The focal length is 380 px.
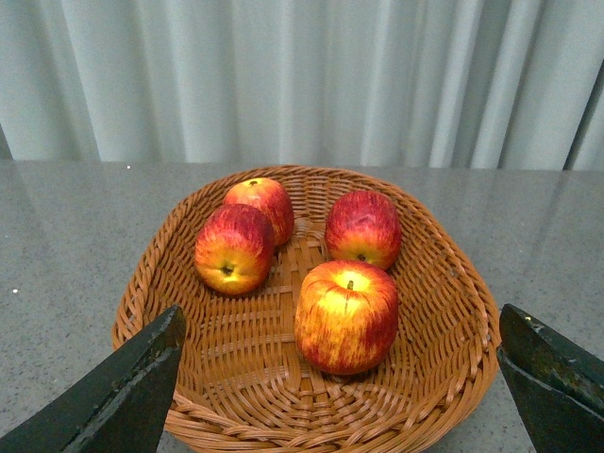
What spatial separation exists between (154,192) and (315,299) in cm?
39.5

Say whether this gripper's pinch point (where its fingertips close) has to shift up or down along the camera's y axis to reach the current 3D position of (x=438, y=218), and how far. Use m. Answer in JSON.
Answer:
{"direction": "up", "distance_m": 0.039}

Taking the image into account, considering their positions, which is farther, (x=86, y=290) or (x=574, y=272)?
(x=574, y=272)

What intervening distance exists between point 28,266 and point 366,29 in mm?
538

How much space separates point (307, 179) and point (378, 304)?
0.241 meters

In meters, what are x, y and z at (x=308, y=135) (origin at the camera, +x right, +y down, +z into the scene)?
(0.011, -0.164, 0.639)

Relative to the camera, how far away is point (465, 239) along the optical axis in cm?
44.0

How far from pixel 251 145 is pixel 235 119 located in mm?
54

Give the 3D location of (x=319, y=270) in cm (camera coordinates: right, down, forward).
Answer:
(1.2, 2.5, 25.1)

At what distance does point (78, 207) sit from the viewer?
1.631 ft

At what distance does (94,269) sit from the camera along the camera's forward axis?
1.235ft

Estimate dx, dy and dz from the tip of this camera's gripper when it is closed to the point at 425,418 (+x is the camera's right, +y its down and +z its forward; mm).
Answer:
(48, 65, 72)

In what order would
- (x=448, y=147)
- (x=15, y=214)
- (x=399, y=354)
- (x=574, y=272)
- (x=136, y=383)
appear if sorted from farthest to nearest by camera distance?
(x=448, y=147) > (x=15, y=214) > (x=574, y=272) > (x=399, y=354) > (x=136, y=383)

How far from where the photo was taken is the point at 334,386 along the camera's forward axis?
0.809 feet

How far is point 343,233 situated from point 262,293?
8.8 centimetres

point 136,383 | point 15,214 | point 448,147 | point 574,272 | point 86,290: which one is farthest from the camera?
point 448,147

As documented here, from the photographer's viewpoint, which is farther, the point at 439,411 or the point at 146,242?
the point at 146,242

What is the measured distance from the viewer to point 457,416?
0.171 metres

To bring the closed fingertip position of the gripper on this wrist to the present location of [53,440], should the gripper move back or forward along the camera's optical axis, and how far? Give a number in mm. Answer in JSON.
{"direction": "back", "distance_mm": 44}

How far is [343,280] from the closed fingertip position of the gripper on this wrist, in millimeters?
141

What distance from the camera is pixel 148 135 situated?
0.662 metres

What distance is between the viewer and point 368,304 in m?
0.222

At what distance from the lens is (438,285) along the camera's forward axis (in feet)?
0.944

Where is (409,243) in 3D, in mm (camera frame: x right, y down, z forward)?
(98, 10, 344)

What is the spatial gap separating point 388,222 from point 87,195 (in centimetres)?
43.0

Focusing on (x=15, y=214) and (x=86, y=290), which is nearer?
(x=86, y=290)

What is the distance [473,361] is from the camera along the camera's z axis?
0.642ft
